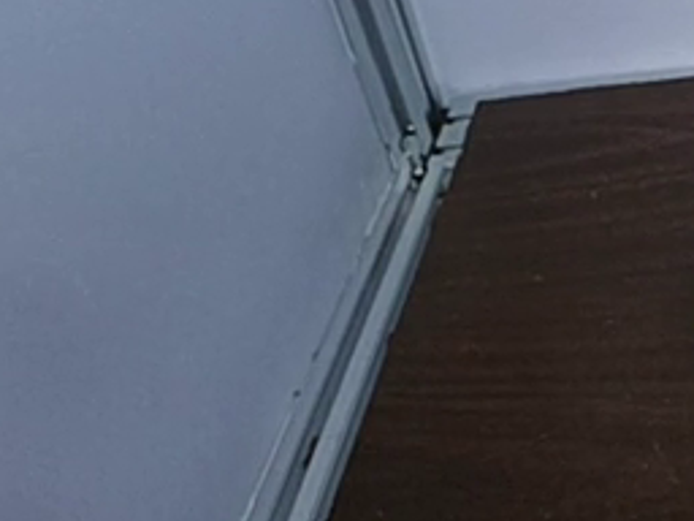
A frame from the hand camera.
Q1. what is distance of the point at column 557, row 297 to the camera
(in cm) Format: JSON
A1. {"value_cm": 34.6}

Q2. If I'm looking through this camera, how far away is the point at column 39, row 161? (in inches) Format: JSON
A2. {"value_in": 10.7}

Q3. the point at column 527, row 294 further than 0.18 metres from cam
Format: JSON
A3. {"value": true}

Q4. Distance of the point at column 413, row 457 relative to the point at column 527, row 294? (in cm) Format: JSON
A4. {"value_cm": 8.5}

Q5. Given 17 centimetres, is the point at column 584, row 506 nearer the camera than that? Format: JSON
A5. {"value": false}

